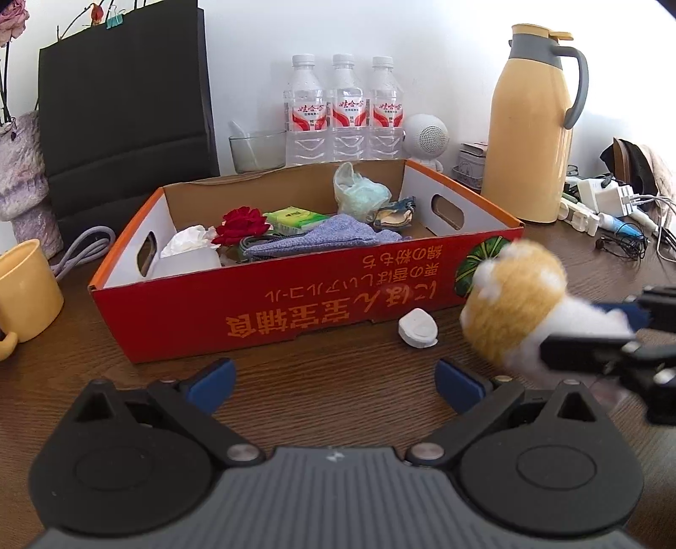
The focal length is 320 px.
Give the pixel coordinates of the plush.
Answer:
(511, 295)

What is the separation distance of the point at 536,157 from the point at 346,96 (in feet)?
0.974

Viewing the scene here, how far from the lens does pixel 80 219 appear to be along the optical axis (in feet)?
1.095

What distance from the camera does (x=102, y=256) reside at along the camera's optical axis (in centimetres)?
34.8

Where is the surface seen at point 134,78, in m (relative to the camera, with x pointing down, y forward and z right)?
(-0.253, 0.269, -0.249)

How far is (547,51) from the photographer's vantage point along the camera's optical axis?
284 mm

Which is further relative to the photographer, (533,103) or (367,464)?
(533,103)

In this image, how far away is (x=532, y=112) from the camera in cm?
33.6

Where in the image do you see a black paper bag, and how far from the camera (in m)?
(126,110), 0.288 m

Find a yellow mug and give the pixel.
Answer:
(25, 291)

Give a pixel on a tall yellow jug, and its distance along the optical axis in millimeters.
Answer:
[528, 139], 359 millimeters

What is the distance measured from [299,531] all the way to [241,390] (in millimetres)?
165

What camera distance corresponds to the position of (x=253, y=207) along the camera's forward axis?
38.7 centimetres

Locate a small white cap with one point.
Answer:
[418,333]

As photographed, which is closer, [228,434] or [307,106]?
[228,434]

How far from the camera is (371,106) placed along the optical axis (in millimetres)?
436

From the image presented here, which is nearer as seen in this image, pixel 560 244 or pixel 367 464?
pixel 367 464

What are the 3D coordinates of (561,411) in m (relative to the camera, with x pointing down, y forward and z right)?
(0.037, 0.069, 0.065)

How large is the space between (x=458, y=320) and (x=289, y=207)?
248 mm

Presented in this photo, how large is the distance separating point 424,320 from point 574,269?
0.247 meters

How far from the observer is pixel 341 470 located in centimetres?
5.4

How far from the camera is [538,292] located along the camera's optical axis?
0.466 ft
